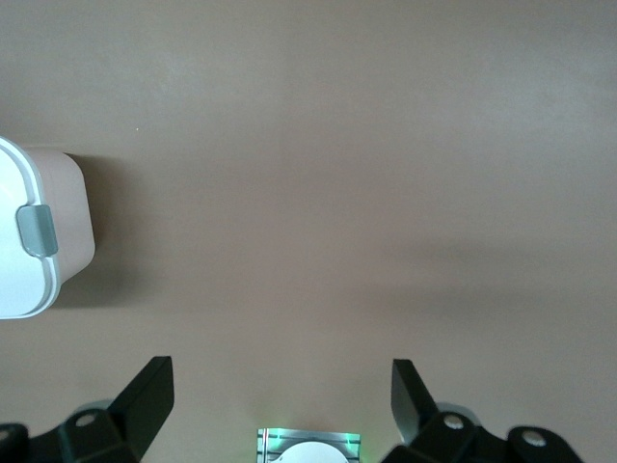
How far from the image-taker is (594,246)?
1.983 feet

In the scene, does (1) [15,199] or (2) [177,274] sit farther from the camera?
(2) [177,274]

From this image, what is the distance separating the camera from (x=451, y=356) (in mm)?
652

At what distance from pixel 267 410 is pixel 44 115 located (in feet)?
2.02

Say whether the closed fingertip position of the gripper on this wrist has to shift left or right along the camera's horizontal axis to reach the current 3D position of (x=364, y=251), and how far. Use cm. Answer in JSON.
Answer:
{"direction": "right", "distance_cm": 9.9}

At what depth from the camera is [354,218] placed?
0.60 metres

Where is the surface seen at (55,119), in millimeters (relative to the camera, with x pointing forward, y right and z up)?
(571, -395, 176)

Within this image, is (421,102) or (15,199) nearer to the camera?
(15,199)

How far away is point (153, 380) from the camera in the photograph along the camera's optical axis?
0.13 m

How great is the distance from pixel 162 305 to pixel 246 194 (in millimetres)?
244

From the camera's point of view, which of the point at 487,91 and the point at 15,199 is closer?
the point at 15,199

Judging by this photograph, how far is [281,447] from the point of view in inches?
27.56

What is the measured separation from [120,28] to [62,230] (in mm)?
305

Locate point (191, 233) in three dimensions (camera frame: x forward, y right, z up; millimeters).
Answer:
(609, -195, -2)

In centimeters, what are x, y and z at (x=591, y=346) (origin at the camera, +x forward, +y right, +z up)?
(64.4, 48.9, -19.8)

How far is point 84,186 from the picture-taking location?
1.894ft

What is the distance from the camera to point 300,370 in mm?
663

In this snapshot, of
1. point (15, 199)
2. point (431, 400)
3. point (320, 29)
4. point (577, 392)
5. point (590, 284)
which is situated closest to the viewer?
point (431, 400)

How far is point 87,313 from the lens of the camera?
2.111ft

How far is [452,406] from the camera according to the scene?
0.67m

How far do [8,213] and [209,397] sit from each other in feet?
1.44

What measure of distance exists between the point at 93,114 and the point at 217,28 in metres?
0.23

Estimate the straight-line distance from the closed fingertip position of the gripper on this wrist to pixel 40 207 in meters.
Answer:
0.42

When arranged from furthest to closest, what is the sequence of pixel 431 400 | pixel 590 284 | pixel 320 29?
1. pixel 590 284
2. pixel 320 29
3. pixel 431 400

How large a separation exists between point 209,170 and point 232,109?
10.0cm

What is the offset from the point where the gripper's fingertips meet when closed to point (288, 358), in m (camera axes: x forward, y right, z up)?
(0.494, -0.028, -0.161)

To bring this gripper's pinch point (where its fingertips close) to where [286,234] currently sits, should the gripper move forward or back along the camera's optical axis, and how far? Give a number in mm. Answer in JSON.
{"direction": "forward", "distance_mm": 443}
